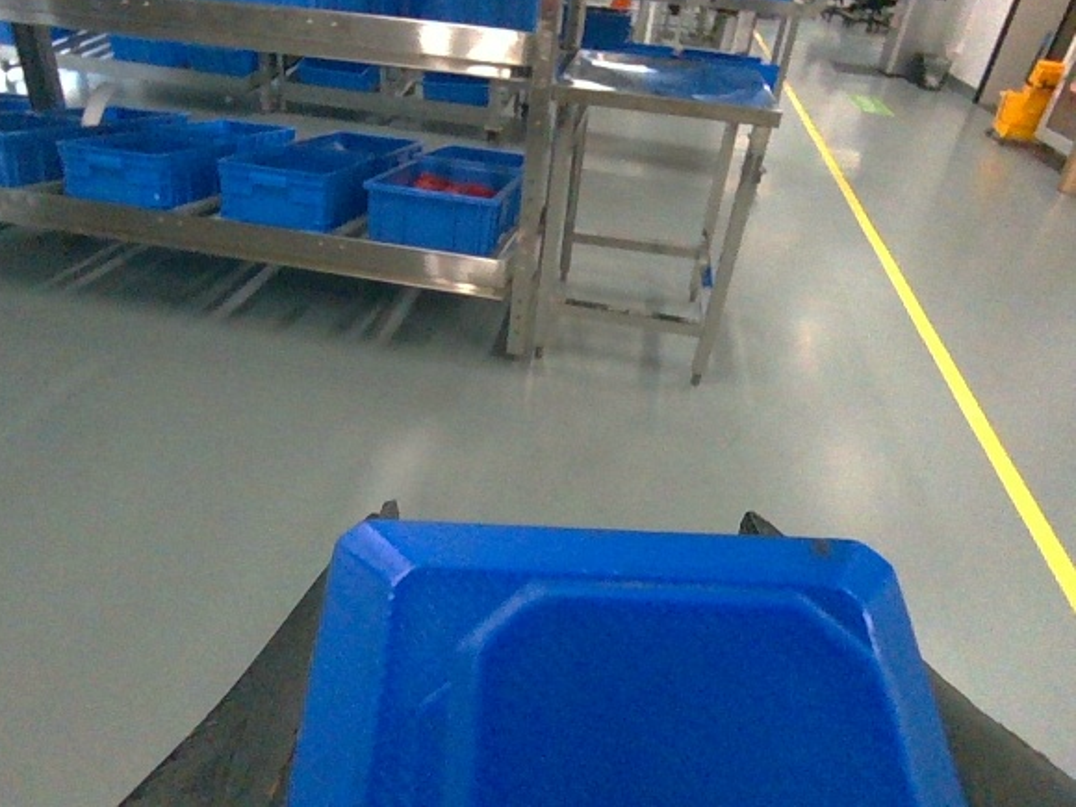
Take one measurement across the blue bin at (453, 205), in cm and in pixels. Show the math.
Real size ≈ 41.4 cm
Endpoints: (368, 193), (517, 214)
Size in pixels = √((517 - 368)² + (214 - 193)²) = 150 px
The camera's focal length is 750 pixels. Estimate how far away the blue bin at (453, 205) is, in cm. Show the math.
Distance from the camera = focal length × real size / size in pixels = 750 × 41.4 / 150 = 207.0 cm
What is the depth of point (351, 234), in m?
2.044
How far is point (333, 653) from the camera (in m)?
0.066
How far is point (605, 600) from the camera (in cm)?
6.0
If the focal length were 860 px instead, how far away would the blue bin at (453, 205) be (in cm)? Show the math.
Distance from the camera = focal length × real size / size in pixels = 860 × 41.4 / 150 = 237.4 cm
